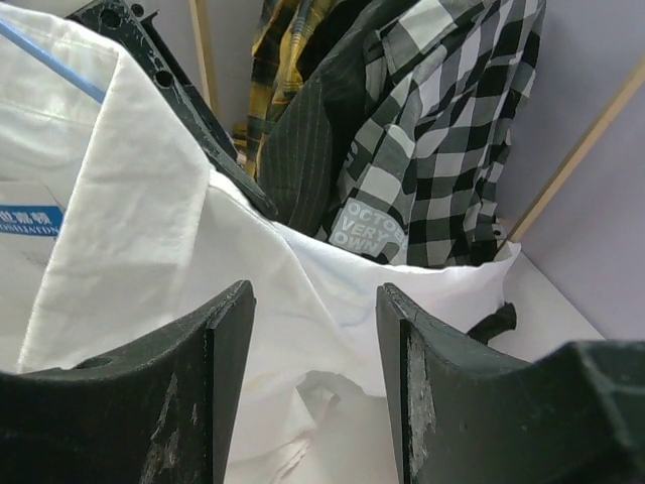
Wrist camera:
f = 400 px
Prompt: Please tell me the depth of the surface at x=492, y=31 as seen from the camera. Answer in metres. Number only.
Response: 0.420

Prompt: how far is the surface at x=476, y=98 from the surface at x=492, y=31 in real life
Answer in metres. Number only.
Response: 0.094

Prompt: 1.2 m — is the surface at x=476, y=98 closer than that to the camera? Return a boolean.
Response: True

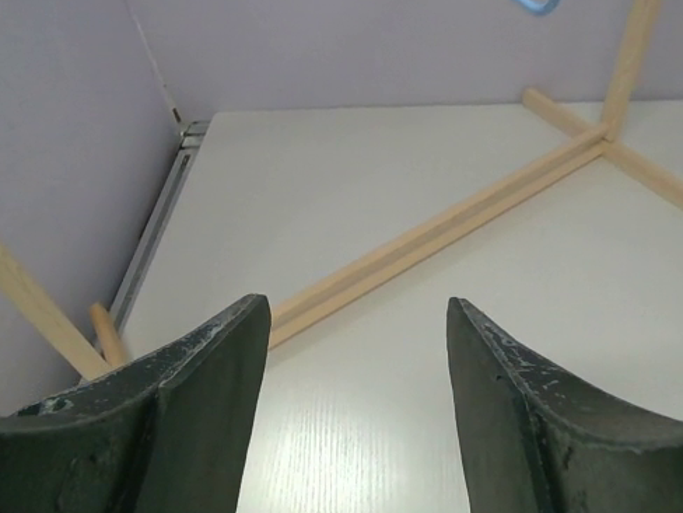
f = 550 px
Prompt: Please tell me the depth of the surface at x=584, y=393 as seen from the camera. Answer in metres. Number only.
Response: 0.080

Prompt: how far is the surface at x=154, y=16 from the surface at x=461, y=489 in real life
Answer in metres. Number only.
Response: 0.645

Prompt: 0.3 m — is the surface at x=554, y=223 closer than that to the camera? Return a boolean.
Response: False

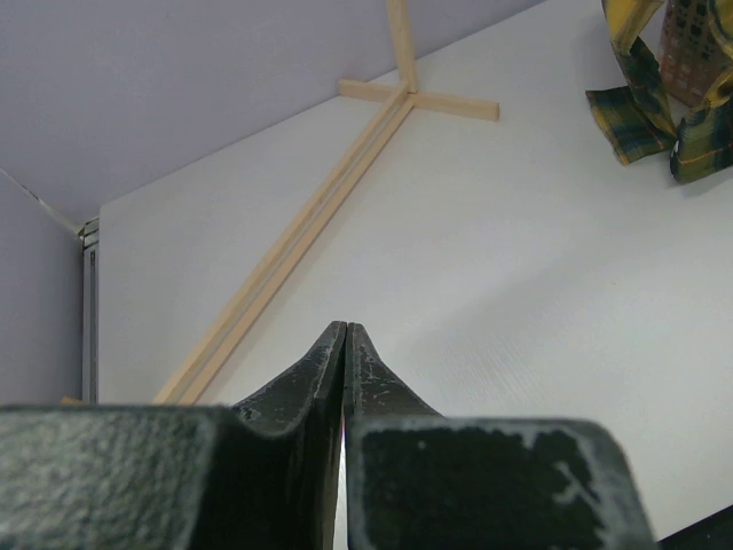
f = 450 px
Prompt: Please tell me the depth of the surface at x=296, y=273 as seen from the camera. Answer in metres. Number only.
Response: 0.545

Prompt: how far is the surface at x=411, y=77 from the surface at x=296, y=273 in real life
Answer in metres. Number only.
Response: 0.334

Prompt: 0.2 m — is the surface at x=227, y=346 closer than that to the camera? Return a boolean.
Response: False

